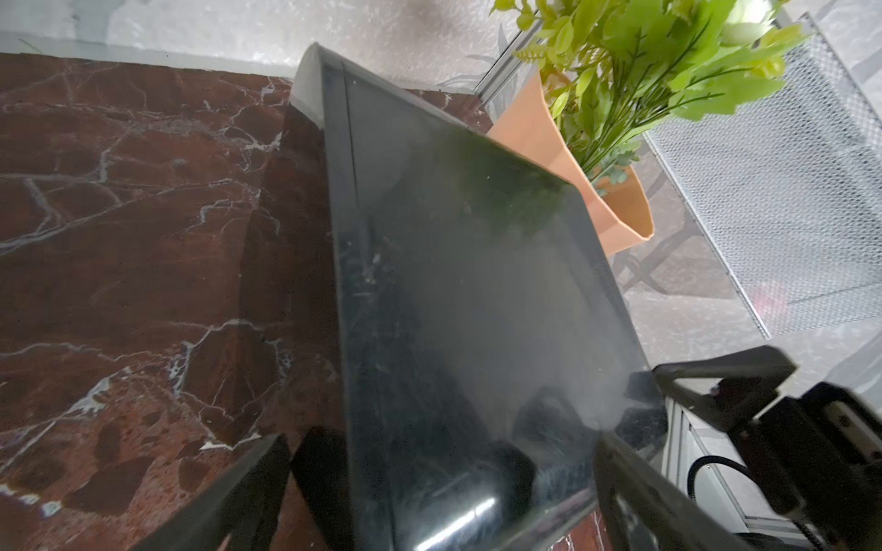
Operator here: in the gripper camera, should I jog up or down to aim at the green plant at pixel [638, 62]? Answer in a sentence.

Shift up, then it points at the green plant at pixel [638, 62].

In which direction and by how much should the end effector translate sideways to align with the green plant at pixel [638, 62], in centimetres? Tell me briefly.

Roughly 15.1 cm right.

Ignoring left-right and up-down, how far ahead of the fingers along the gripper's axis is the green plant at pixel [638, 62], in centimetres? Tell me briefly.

21.3 cm along the approach axis.

